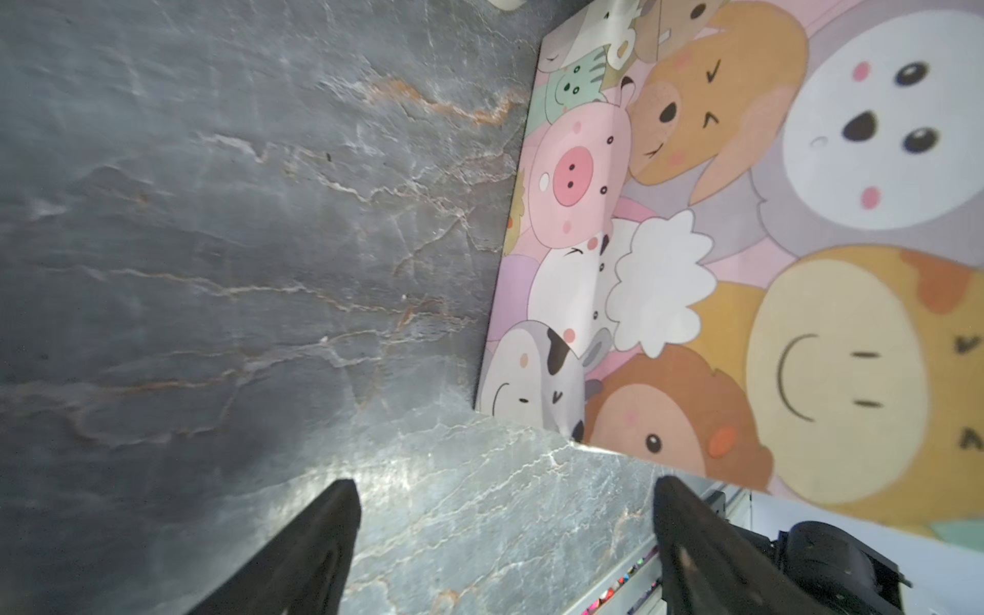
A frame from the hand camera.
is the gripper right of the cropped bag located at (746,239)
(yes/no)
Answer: no
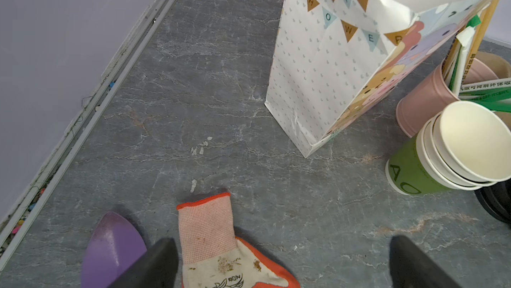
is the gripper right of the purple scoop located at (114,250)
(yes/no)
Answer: yes
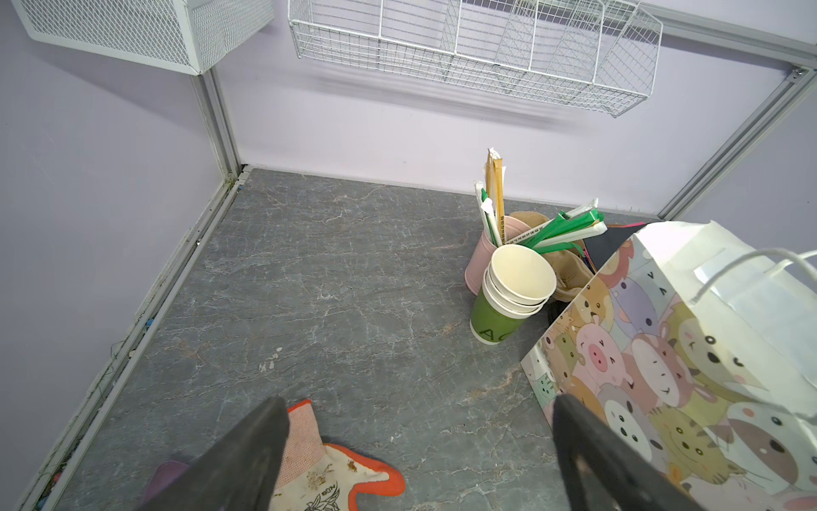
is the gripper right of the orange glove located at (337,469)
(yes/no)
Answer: yes
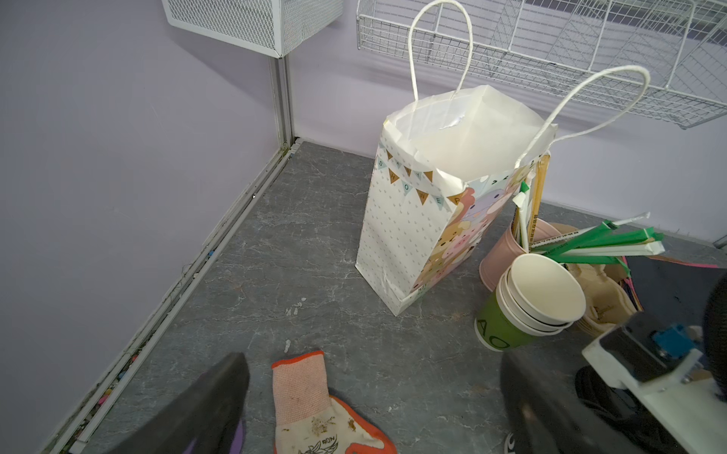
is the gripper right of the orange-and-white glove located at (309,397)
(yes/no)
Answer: yes
